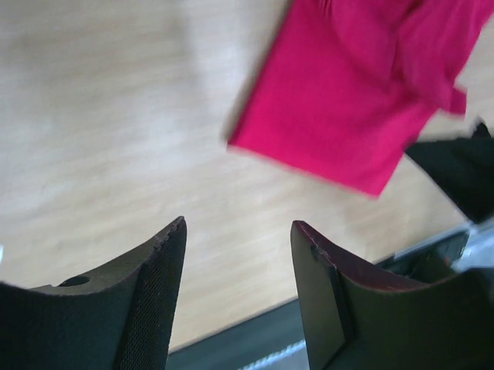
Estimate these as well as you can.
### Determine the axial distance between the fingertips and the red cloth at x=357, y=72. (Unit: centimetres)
17.5cm

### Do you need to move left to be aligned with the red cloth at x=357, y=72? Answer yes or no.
No

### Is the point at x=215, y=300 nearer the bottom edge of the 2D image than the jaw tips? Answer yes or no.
Yes

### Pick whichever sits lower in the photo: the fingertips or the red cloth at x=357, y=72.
The fingertips

